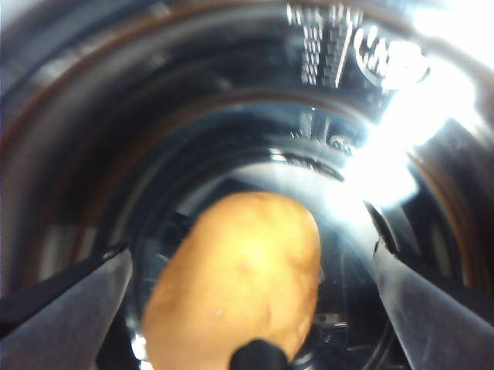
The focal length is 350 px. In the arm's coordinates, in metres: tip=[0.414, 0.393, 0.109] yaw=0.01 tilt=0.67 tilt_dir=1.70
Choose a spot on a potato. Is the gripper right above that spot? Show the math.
Potato: at (237, 284)
Going straight down, the gripper lands at: (252, 251)
Gap right in the image: about -0.003 m
Gap up in the image: about -0.013 m
Image right, in the arm's axes = (cos(yaw), sin(yaw)) = (cos(0.01), sin(0.01)) = (1.000, 0.010)
Image up, in the arm's axes = (-sin(yaw), cos(yaw)) = (-0.010, 1.000)
Move = gap right * image right + gap up * image up = -0.003 * (1.000, 0.010) + (-0.013) * (-0.010, 1.000) = (-0.003, -0.013) m
Goal = tip + move = (0.414, 0.393) + (-0.003, -0.013) = (0.411, 0.380) m
Length of the move = sqrt((-0.003)^2 + (-0.013)^2) = 0.013 m
Lined up (within 0.02 m)? 0.013 < 0.02, so yes
